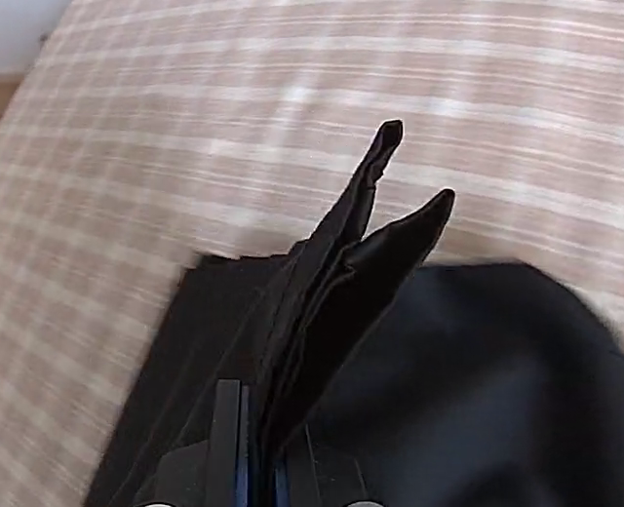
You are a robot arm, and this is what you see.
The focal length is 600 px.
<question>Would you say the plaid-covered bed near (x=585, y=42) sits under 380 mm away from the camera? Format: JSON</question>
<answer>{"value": true}</answer>
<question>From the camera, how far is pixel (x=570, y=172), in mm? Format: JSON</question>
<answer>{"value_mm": 257}</answer>
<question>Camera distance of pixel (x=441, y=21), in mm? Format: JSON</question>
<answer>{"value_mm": 322}</answer>
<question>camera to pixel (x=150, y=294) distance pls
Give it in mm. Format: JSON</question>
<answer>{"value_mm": 356}</answer>
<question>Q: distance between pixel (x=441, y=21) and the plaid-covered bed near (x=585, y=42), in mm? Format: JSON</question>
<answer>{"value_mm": 86}</answer>
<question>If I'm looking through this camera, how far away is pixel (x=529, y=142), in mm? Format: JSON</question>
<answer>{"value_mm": 271}</answer>
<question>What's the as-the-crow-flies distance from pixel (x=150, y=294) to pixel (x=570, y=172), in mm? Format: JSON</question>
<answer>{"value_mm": 247}</answer>
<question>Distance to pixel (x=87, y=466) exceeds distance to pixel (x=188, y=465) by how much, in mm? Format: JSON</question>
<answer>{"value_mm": 239}</answer>
